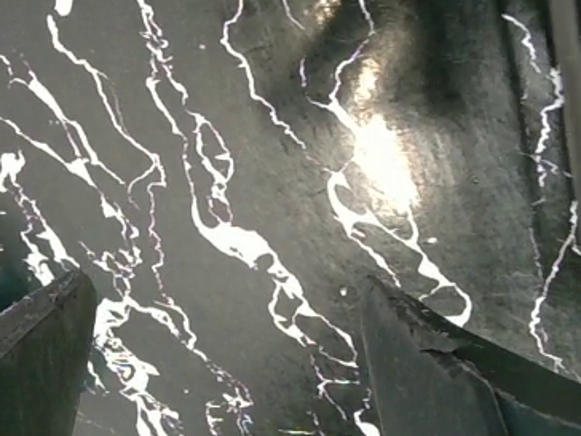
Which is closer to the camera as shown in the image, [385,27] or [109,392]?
[385,27]

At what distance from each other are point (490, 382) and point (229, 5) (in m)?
0.15

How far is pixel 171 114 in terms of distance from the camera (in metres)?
0.22

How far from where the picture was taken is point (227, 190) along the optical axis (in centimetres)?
23.0

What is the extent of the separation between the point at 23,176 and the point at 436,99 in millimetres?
169

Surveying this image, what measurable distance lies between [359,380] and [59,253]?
139mm

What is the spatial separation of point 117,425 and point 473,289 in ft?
0.63

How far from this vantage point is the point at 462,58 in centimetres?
18.8

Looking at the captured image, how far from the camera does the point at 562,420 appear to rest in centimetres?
6.8

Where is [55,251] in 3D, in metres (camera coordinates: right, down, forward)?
(-0.104, 0.015, 0.267)

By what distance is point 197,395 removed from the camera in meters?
0.28

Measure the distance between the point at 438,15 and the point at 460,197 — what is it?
5.8 cm

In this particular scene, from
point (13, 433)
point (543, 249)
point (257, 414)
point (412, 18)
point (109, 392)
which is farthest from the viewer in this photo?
point (109, 392)

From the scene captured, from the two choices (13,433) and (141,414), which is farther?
(141,414)

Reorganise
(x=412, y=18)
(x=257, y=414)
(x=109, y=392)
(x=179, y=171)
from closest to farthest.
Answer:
(x=412, y=18) → (x=179, y=171) → (x=257, y=414) → (x=109, y=392)

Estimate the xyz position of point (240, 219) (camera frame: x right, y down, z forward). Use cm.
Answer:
(-1.9, 0.1, 23.4)

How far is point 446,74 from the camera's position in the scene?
0.19 metres

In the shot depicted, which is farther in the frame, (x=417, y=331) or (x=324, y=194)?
(x=324, y=194)

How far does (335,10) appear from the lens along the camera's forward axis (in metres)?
0.19

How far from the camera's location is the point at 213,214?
23.6 centimetres

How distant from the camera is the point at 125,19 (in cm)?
21.0

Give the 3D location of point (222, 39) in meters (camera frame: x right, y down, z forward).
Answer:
(-0.023, -0.059, 0.204)
